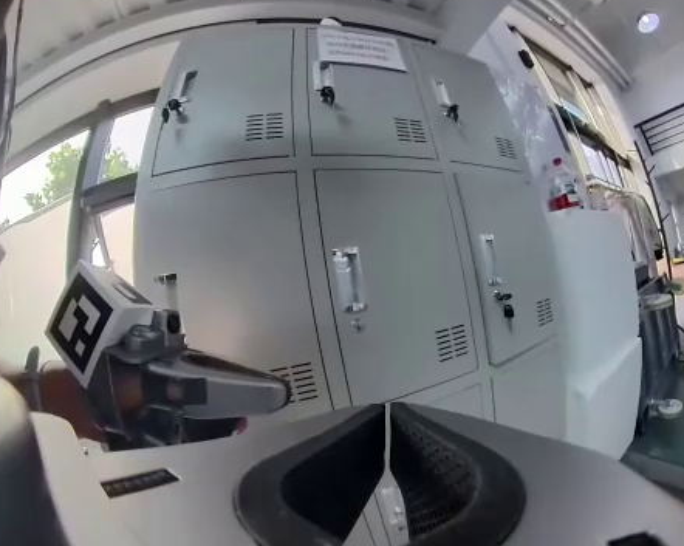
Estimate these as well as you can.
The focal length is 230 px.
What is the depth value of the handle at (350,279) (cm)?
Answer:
38.0 cm.
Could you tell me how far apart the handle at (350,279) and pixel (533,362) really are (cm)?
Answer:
47.3 cm.
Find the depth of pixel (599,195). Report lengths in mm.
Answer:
519 mm.
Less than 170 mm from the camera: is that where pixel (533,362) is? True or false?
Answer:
False.
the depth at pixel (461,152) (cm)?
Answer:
45.0 cm.
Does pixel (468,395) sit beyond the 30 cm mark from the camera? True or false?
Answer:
True.
